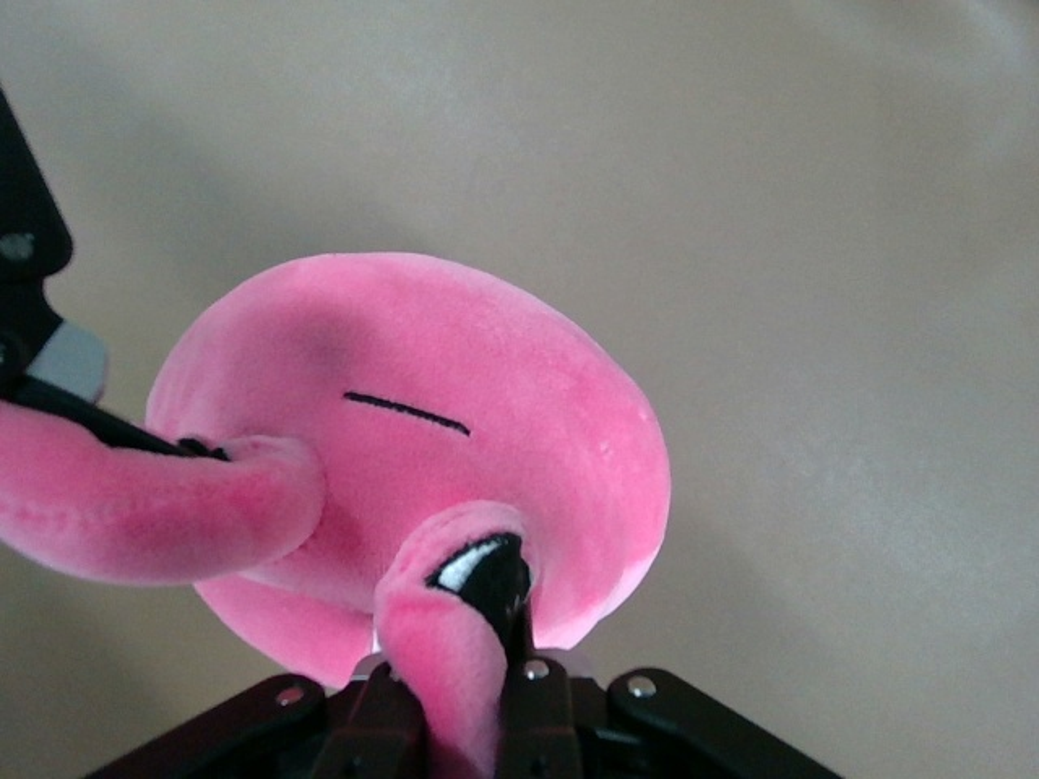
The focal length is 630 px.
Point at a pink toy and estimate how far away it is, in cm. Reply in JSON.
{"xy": [413, 421], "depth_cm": 16.0}
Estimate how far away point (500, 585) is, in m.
0.128
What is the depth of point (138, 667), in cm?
62.0
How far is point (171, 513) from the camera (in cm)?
12.6
